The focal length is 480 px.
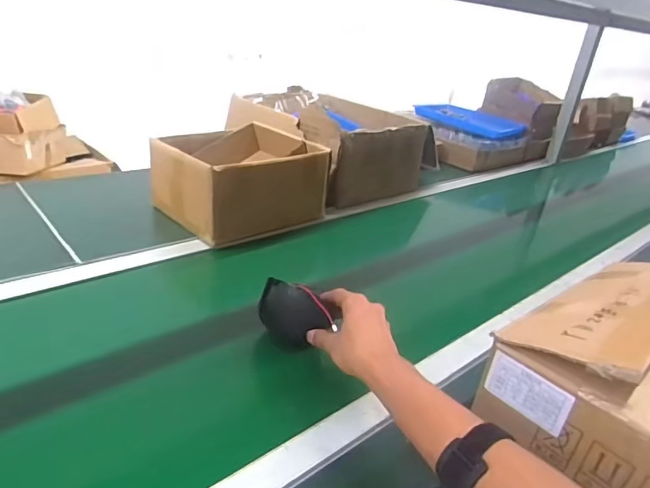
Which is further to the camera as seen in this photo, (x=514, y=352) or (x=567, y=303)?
(x=567, y=303)

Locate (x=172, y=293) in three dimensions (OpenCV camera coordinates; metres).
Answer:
(-0.283, 0.091, 0.897)

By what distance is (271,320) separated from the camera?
2.056ft

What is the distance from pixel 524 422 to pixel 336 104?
1135 millimetres

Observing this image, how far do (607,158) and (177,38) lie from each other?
2049 mm

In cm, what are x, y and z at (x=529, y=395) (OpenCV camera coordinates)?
(19.9, 14.7, 47.1)

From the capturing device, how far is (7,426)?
2.376 ft

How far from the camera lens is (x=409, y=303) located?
161.1 cm

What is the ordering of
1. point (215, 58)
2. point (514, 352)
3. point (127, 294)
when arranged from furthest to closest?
point (215, 58) → point (127, 294) → point (514, 352)

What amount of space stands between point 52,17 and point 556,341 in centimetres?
238.4

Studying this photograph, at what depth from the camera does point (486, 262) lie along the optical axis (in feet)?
5.62

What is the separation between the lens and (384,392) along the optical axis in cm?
44.8

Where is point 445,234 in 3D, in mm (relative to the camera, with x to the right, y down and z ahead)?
(397, -31, 1592)

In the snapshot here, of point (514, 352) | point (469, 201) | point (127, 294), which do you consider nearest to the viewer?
point (514, 352)

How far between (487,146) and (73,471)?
127.4 centimetres

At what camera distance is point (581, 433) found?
0.44 meters

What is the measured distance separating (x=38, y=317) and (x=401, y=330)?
1114mm

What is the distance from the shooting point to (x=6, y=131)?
164.3 centimetres

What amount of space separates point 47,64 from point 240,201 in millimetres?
1826

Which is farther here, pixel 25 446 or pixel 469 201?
pixel 469 201

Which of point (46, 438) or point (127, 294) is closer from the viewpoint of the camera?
point (46, 438)

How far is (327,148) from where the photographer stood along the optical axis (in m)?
0.97

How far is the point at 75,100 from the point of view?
2.23 m
